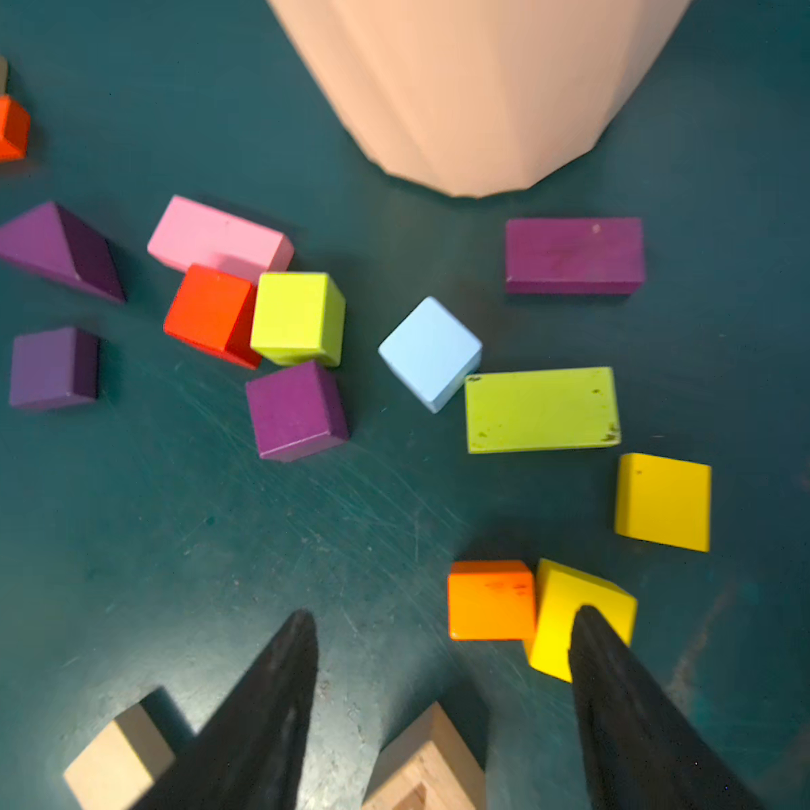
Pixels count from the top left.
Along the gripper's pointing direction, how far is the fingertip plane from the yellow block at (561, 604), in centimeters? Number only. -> 4.6
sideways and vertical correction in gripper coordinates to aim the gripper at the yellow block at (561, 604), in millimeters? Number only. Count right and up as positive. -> (43, -46)
